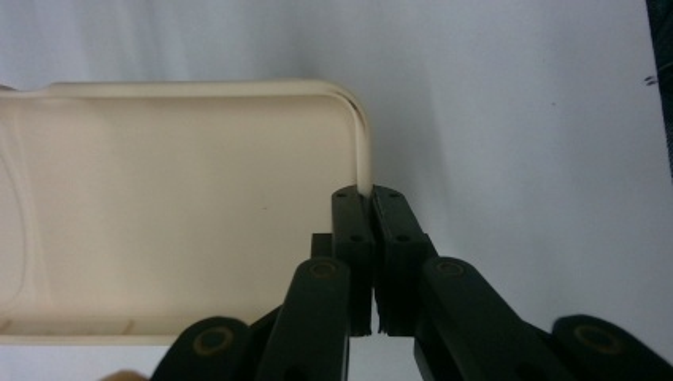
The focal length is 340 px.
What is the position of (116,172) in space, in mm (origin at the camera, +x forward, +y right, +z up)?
(115, -73, 6)

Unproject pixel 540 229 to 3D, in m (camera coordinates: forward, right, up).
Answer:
(0.129, 0.078, -0.015)

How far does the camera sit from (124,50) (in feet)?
0.607

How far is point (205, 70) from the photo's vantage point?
0.554 feet

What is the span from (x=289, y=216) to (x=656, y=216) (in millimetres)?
124

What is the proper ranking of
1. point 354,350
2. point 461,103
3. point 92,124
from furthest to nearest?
point 354,350, point 461,103, point 92,124

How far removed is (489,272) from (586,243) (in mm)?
35

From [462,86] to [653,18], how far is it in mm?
59

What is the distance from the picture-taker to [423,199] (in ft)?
0.465

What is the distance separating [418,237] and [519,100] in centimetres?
8.3

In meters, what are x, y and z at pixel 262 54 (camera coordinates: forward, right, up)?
(0.157, -0.033, 0.062)

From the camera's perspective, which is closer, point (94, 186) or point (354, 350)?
point (94, 186)

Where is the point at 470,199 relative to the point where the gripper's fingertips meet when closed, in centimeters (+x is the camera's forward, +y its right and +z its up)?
(2.3, 4.3, 0.3)

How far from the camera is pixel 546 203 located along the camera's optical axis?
0.127 meters

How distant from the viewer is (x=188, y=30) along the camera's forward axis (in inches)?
6.67

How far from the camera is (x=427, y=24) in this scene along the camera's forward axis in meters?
0.132

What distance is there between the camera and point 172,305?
12.8cm

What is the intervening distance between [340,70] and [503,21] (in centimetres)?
6.4

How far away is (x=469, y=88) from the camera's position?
130mm

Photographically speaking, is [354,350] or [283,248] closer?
[283,248]

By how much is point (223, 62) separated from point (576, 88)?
0.486 feet

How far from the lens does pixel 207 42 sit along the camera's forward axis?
0.547ft

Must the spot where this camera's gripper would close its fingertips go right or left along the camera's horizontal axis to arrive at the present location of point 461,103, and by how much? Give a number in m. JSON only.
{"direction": "right", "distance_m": 0.038}

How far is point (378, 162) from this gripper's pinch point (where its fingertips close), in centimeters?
3.9

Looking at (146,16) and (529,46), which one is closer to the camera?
(529,46)

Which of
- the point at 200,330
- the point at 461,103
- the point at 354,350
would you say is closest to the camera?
the point at 200,330

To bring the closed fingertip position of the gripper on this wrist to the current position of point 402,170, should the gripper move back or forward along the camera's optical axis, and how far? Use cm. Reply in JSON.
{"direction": "forward", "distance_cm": 3.1}
